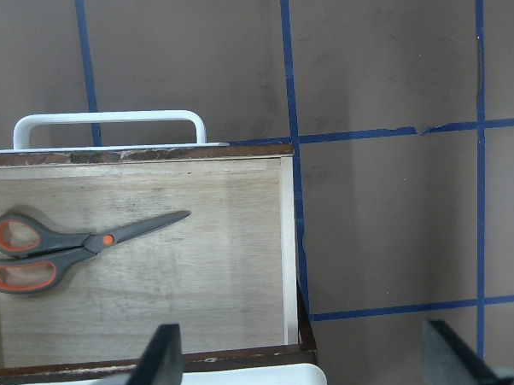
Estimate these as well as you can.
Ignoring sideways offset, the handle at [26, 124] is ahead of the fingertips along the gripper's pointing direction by 7.5 inches.
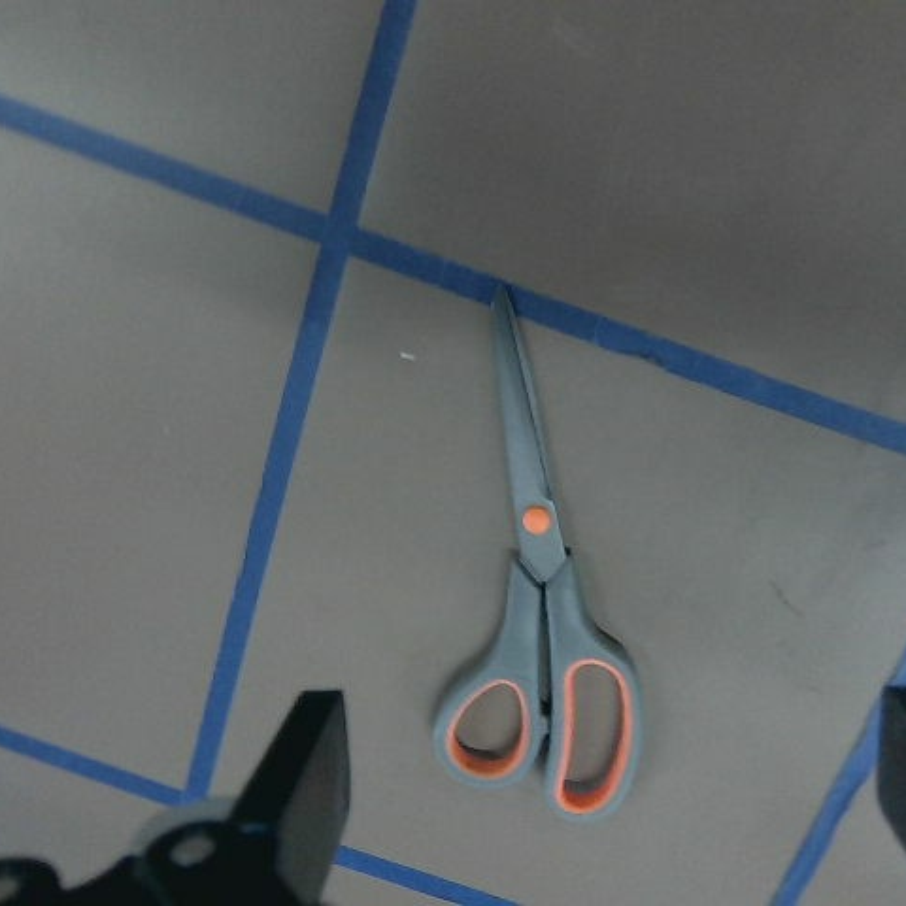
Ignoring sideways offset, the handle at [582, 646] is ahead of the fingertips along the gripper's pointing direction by 5.9 inches.
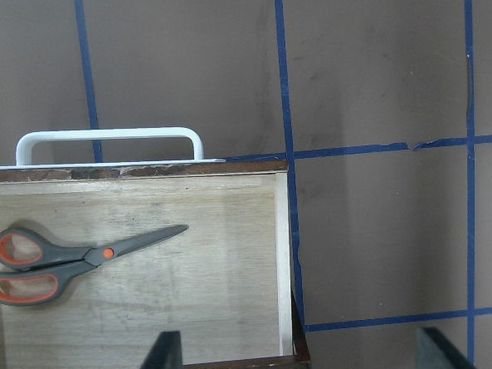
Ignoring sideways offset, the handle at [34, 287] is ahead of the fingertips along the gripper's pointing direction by 8.4 inches.
